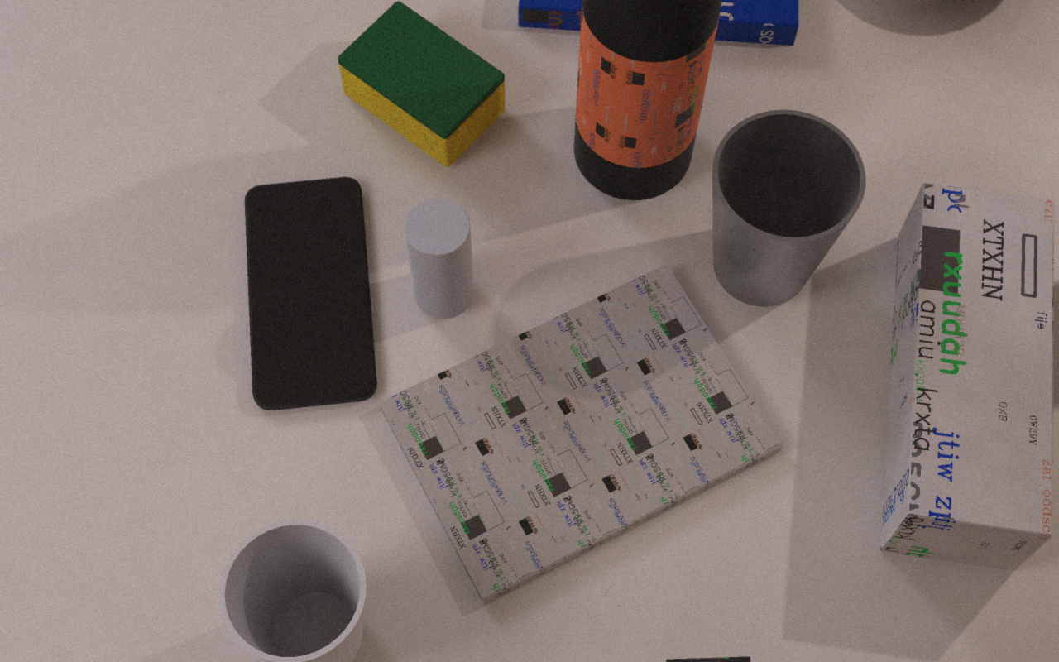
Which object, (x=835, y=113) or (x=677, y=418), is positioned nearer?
(x=677, y=418)

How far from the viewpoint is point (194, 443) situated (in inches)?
34.76

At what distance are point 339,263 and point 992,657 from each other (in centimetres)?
44.2

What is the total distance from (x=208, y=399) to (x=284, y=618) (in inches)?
5.65

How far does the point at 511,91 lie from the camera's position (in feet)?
3.237

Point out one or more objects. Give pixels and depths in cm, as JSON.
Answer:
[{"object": "cup", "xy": [783, 198], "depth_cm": 91.7}, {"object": "box", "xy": [971, 380], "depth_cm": 82.9}]

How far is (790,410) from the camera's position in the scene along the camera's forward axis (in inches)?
35.17

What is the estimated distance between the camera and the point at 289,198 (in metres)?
0.943

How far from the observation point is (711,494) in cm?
87.1

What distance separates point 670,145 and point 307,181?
22.9 centimetres

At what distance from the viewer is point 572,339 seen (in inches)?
35.49

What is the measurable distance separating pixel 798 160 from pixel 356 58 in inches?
11.14

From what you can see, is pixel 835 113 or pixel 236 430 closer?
pixel 236 430

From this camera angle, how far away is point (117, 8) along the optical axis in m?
1.013

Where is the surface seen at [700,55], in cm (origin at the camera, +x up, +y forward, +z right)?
(15.2, 82.9, 9.4)

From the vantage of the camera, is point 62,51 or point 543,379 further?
point 62,51

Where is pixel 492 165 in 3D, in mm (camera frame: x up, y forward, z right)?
(106, 963, -23)

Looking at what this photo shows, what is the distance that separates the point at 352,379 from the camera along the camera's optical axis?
891 mm
